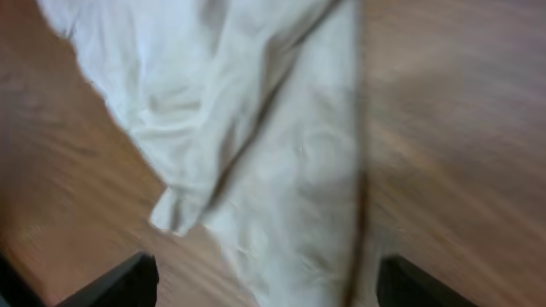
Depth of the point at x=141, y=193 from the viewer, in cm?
29.0 centimetres
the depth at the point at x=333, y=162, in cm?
22.0 centimetres
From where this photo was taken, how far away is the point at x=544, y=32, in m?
0.170 metres
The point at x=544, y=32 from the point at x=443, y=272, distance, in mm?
143 millimetres
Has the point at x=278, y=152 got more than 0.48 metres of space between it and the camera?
no
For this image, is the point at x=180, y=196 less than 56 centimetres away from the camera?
yes
